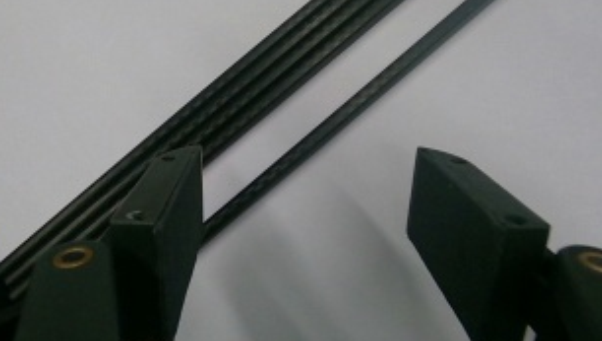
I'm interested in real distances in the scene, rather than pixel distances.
A straight line from pixel (290,66) to pixel (423,81) would be 1.7 inches long.
As far as I can tell, pixel (239,233) is 4.9 inches from the camera.
Pixel (239,233) and pixel (38,52) are 4.3 inches apart.
Pixel (38,52) lies at roughly 6.1 inches from the camera.
In camera coordinates, pixel (516,111) has a depth of 5.4 inches.
Taking depth into account, pixel (221,217) and pixel (298,34) are 2.7 inches apart.
